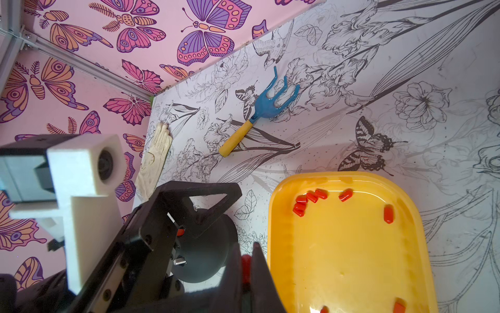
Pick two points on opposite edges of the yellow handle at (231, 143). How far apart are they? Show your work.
Real size ≈ 9.8 cm
Edge pixels: (221, 155), (250, 122)
Size in the image = √((250 - 221)² + (155 - 122)²) = 44 px
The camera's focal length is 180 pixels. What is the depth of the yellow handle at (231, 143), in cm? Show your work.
Depth = focal length · real size / size in the image = 180 · 9.8 / 44 = 40.1 cm
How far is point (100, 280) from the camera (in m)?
0.11
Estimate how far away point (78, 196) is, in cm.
10.1
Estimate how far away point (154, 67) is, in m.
0.64
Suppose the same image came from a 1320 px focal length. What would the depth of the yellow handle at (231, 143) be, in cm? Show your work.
Depth = focal length · real size / size in the image = 1320 · 9.8 / 44 = 294.0 cm
